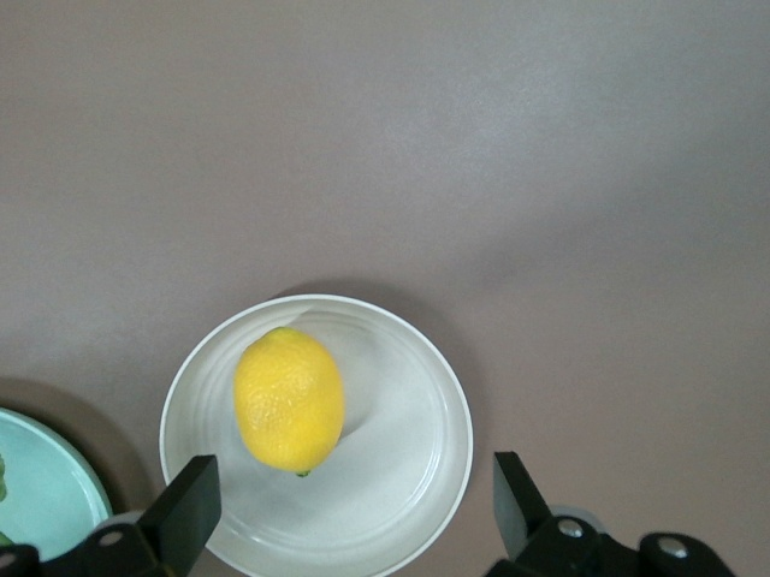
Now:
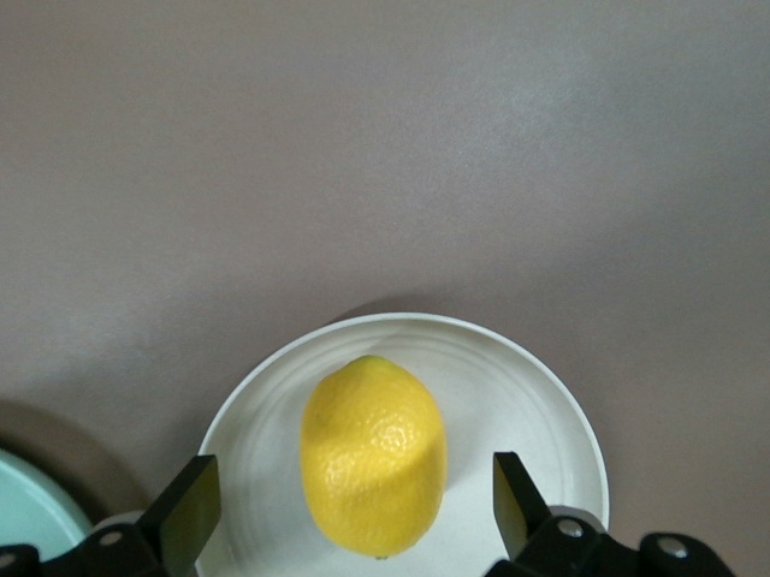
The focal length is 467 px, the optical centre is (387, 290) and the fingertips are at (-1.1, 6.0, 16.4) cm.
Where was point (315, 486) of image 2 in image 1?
[243, 422]
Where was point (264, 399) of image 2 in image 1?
[211, 366]
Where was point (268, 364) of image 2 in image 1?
[209, 339]
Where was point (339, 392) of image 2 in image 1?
[255, 353]
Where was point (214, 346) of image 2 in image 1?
[174, 329]
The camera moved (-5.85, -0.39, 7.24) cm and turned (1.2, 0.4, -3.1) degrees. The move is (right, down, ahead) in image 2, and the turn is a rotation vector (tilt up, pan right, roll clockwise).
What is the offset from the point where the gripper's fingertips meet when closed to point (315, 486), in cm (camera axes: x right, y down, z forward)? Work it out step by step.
Same point in image 1: (243, 422)
Lens distortion: small
Without the rotation = (243, 422) rotated by (-1.2, -0.4, 3.1) degrees = (231, 425)
Shift in x = 231 - 315 = -84 px
Pixels from centre = 231 - 387 = -156 px
Depth = (focal length · move right - pixels from centre · move ahead) / shift = (467 · (-5.85) - (-156) · 7.24) / (-84) = (-2731.95 - (-1129.44)) / (-84) = -1602.51 / (-84) = 19.1 cm
Right of the camera = (x - centre x) · depth / focal length = (315 - 387) · 19.1 / 467 = -2.9 cm
Down from the camera = (y - centre y) · depth / focal length = (486 - 290) · 19.1 / 467 = 8.0 cm
Offset = (right, down, depth) - fingertips = (-2.9, 8.0, 19.1) - (-1.1, 6.0, 16.4) = (-1.8, 2.0, 2.7) cm
Between the fingers? no
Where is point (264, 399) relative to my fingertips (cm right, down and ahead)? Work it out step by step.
Same point in image 1: (211, 366)
Lens distortion: small
Without the rotation = (211, 366) rotated by (-1.2, -0.4, 3.1) degrees = (203, 366)
Shift in x = 203 - 264 = -61 px
Pixels from centre = 203 - 387 = -184 px
Depth = (focal length · move right - pixels from centre · move ahead) / shift = (467 · (-5.85) - (-184) · 7.24) / (-61) = (-2731.95 - (-1332.16)) / (-61) = -1399.79 / (-61) = 22.9 cm
Right of the camera = (x - centre x) · depth / focal length = (264 - 387) · 22.9 / 467 = -6.0 cm
Down from the camera = (y - centre y) · depth / focal length = (399 - 290) · 22.9 / 467 = 5.3 cm
Offset = (right, down, depth) - fingertips = (-6.0, 5.3, 22.9) - (-1.1, 6.0, 16.4) = (-4.9, -0.7, 6.5) cm
Between the fingers? no
